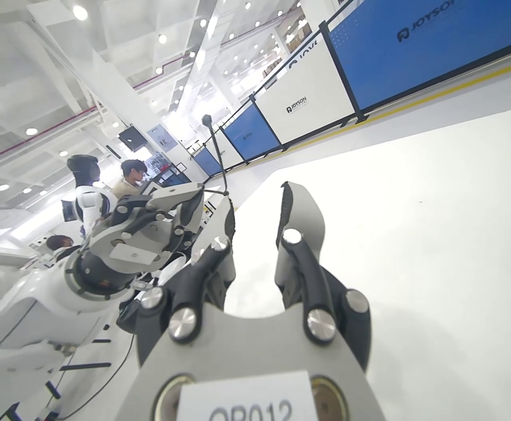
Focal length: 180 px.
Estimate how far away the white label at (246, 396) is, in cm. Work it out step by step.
Physical span ≈ 3.3 cm
Edge pixels: (180, 396), (312, 396)
Apparent span = 312 - 180 = 132 px
Distance from the camera = focal length · physical span / apparent span = 180 · 3.3 / 132 = 4.5 cm
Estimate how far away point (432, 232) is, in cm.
23.6
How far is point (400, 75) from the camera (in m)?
1.68
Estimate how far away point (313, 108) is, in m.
2.36
